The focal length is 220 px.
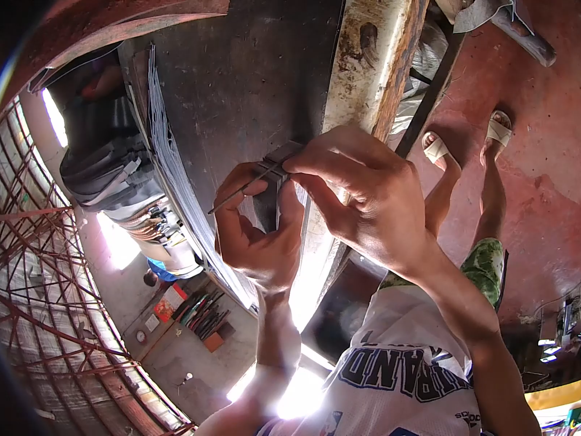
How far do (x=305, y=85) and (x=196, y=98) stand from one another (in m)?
0.201

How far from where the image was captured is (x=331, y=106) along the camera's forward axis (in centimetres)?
16.2

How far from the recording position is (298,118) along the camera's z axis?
194 mm

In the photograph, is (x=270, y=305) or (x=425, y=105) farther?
(x=425, y=105)

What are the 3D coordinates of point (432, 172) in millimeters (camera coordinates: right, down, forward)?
(678, -225, 908)

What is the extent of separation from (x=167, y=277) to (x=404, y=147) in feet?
8.830

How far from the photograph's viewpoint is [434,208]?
0.641 metres

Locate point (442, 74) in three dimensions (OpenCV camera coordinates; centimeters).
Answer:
(36.2, -36.3, 37.0)

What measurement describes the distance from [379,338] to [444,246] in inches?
41.31

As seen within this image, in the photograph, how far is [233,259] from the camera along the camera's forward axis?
18.1cm

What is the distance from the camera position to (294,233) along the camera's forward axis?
0.196 m

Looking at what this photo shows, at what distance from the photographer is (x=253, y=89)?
0.199 meters

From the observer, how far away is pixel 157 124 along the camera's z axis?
370 mm

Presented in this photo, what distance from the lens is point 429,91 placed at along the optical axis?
0.395m

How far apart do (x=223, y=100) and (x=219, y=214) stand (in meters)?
0.160

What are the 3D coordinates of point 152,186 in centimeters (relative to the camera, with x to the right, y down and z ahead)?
(-60.0, -13.2, 82.8)

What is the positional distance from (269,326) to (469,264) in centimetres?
49.8

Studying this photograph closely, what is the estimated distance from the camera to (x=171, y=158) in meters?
0.448

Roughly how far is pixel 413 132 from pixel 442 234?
38.11 inches
